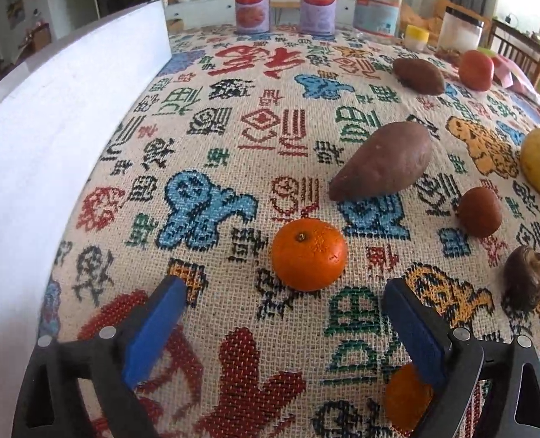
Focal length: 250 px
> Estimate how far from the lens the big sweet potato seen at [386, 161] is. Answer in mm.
about 122 mm
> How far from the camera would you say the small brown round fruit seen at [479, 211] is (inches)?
about 4.4 in
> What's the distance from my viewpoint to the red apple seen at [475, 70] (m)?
about 0.230 m
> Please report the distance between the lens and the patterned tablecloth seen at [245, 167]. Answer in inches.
about 6.4 in
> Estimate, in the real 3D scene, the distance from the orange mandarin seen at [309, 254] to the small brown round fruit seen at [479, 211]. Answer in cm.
about 10.7 cm
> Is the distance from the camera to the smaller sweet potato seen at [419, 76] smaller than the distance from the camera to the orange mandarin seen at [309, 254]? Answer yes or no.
no
